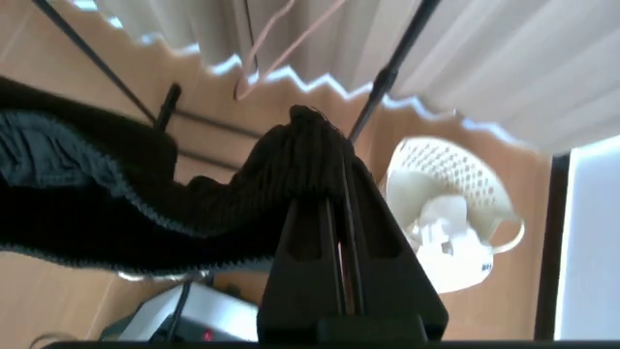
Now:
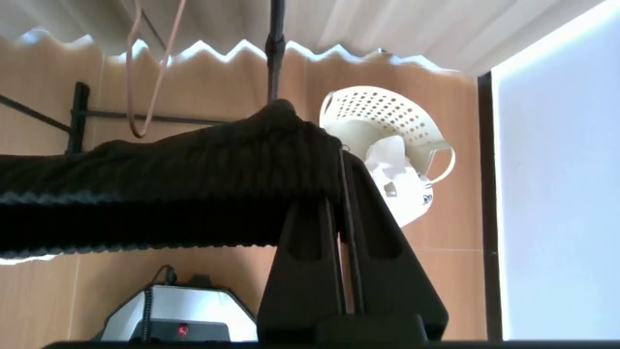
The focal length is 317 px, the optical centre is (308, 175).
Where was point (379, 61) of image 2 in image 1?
[452, 121]
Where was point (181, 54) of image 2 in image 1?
[268, 75]
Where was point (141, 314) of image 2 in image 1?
[174, 307]
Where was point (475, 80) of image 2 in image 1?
[549, 159]
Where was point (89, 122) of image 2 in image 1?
[173, 119]
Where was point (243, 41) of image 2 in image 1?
[326, 74]
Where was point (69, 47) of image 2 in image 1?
[176, 52]
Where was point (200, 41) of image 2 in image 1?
[288, 65]
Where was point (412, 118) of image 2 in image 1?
[480, 182]
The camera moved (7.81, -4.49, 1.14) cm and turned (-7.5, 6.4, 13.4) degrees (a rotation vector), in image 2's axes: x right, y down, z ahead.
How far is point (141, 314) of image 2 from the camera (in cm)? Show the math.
Same point in image 1: (174, 307)
Lens distortion: small
With the camera's turn undone = (174, 307) rotated by (7.5, -6.4, -13.4) degrees = (169, 297)
Disparity in x = 169 - 141 = 28 px
Pixels from centre = 169 - 308 = -139 px
Depth = (focal length · move right - pixels from centre · move ahead) / disparity = (317 · 7.81 - (-139) · 1.14) / 28 = (2475.77 - (-158.46)) / 28 = 2634.23 / 28 = 94.1 cm
